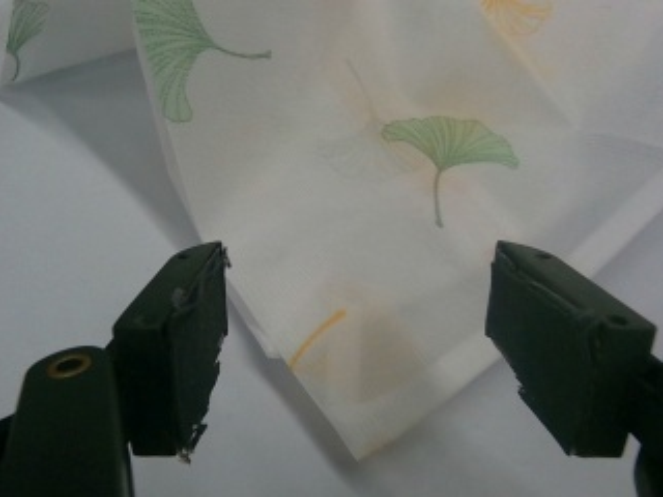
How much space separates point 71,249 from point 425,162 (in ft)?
0.473

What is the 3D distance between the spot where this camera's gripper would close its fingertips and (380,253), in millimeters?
56

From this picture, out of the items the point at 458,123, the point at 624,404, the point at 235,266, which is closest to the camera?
the point at 624,404

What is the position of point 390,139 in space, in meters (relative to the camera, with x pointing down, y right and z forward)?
(-0.048, 0.026, 0.198)

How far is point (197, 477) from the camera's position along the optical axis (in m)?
0.125

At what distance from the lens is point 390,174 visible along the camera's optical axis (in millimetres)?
188

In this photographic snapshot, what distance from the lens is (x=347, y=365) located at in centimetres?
14.4

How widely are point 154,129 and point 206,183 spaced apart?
4.4cm

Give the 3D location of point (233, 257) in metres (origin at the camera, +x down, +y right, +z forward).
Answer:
(0.003, -0.036, 0.164)

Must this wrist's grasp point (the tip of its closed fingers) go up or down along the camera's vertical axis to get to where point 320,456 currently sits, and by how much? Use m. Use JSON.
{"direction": "down", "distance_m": 0.054}

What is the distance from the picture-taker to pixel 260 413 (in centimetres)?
13.5

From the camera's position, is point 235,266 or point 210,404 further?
point 235,266

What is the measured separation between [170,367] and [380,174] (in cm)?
13.7

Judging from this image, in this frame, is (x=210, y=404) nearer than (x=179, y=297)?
No

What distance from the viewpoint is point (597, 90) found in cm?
21.3

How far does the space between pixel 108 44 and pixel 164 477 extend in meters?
0.207

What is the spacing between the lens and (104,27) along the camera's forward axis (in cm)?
21.6

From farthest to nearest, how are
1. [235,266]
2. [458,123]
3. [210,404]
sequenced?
[458,123], [235,266], [210,404]

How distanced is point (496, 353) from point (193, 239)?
0.373 ft

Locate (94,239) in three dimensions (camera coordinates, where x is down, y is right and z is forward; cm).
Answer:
(-0.4, -9.0, 16.7)

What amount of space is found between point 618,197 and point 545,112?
52 millimetres

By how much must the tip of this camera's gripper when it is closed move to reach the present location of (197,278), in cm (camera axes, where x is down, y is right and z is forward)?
(-0.1, -3.0, -3.1)

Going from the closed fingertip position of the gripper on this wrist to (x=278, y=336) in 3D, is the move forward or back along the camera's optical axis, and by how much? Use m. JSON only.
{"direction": "forward", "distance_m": 0.035}

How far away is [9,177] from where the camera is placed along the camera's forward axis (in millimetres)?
184

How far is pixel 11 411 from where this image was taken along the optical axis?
133 millimetres

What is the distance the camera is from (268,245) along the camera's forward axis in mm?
167

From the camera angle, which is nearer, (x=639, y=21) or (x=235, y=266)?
(x=235, y=266)
